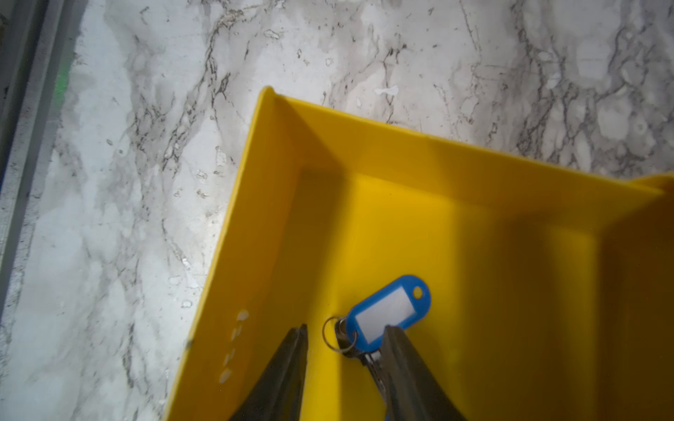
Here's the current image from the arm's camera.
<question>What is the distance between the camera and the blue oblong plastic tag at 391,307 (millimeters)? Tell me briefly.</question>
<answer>Somewhere near 126 mm.</answer>
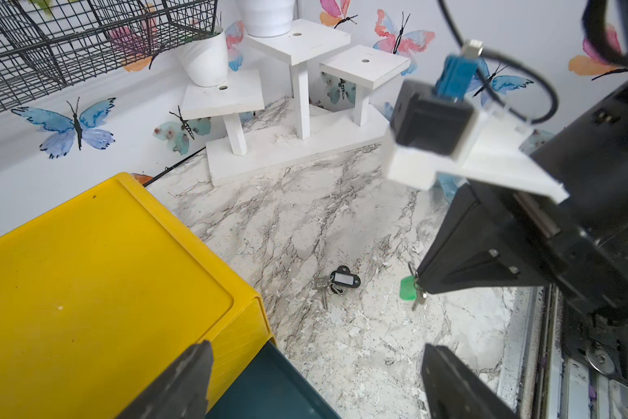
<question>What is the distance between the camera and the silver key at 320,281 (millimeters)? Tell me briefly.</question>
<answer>Somewhere near 437 mm.</answer>
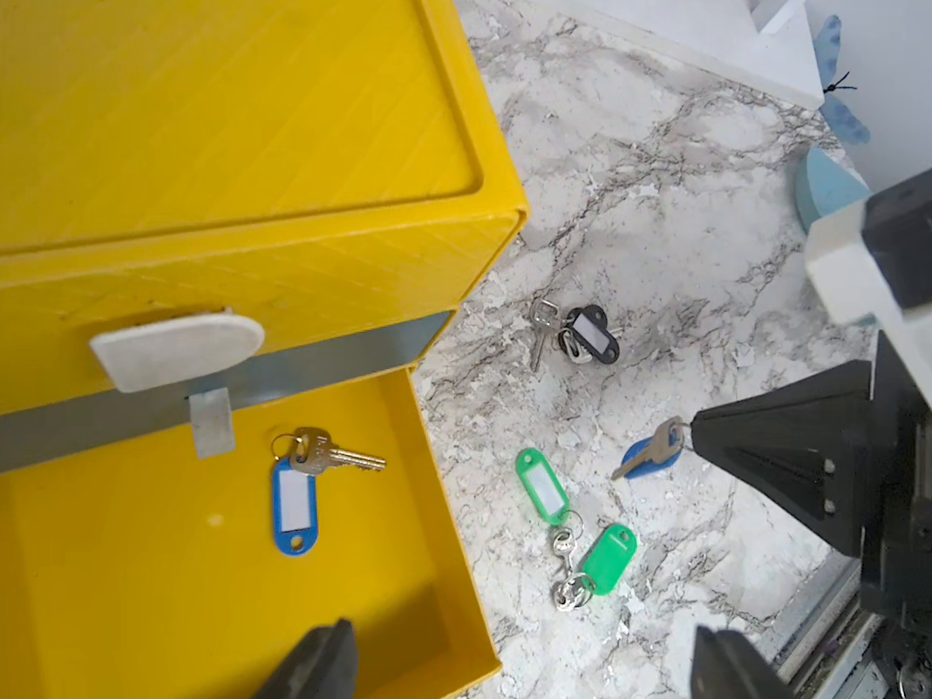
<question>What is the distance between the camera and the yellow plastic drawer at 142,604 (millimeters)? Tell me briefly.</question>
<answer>Somewhere near 281 mm.</answer>
